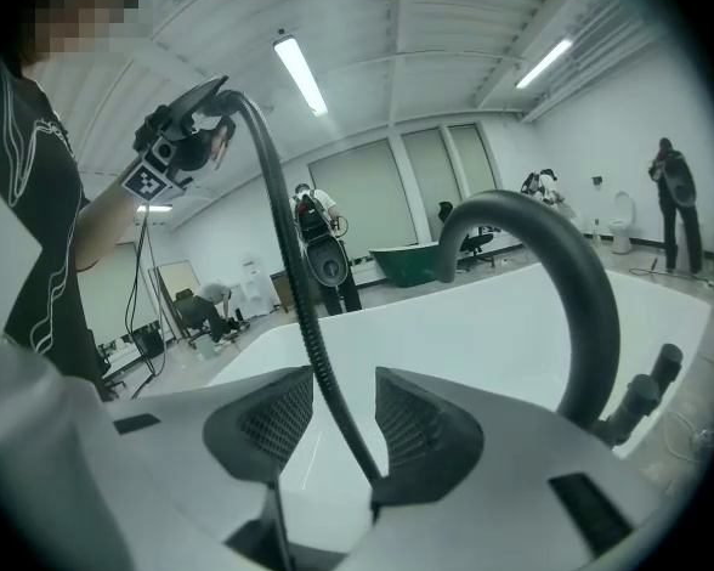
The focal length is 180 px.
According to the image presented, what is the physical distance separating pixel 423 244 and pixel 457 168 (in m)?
1.659

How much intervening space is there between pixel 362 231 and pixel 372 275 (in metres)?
0.811

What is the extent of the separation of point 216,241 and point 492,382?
15.485 feet

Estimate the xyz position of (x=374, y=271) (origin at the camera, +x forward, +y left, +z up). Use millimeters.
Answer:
(3267, -316, 248)

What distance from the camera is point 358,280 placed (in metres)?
3.339

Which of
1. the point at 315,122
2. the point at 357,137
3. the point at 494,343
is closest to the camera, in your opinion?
the point at 494,343

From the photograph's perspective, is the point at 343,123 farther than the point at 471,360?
Yes

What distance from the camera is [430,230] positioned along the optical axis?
10.146ft

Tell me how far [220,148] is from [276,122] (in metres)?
2.859

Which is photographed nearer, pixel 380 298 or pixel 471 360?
pixel 471 360

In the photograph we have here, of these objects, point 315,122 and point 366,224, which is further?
point 366,224

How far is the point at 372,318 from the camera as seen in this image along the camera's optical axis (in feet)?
2.319

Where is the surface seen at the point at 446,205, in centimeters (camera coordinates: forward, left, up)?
(280.6, -152.8, 133.3)

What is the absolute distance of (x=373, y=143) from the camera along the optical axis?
109.08 inches

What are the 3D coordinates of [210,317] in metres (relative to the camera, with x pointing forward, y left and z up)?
(2.433, 2.348, -0.542)

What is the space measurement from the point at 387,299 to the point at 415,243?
1384 mm

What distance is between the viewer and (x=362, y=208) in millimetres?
3108

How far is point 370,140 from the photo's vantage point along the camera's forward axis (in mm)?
2703

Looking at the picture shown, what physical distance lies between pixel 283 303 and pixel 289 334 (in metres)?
2.573

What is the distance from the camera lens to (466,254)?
291.5cm

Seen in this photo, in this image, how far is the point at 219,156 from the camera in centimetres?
16.8

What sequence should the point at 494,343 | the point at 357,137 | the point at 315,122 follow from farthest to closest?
the point at 357,137, the point at 315,122, the point at 494,343

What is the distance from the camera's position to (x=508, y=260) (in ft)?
8.132
